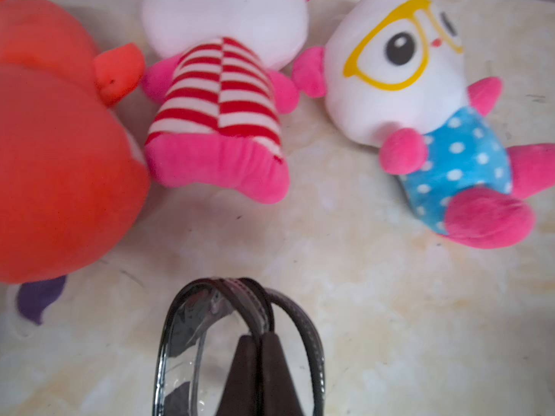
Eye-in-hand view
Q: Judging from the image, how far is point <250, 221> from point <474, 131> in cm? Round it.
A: 18
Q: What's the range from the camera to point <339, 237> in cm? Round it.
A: 23
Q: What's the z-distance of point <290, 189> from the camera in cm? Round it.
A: 23
